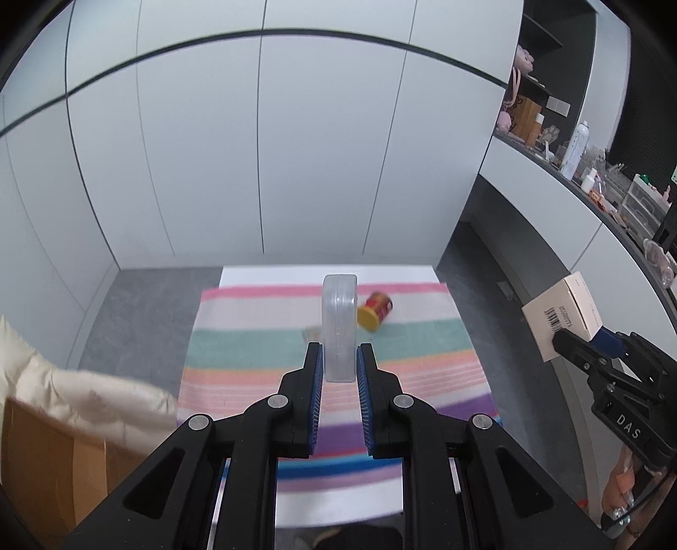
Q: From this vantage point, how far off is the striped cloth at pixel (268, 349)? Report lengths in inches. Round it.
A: 18 inches
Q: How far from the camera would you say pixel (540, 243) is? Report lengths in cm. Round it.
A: 116 centimeters
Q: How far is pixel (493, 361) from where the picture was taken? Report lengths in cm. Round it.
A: 101 centimeters
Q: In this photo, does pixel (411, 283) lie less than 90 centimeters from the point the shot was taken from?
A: yep
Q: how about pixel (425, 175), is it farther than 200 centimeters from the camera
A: nope
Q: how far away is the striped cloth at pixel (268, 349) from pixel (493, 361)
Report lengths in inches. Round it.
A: 41 inches
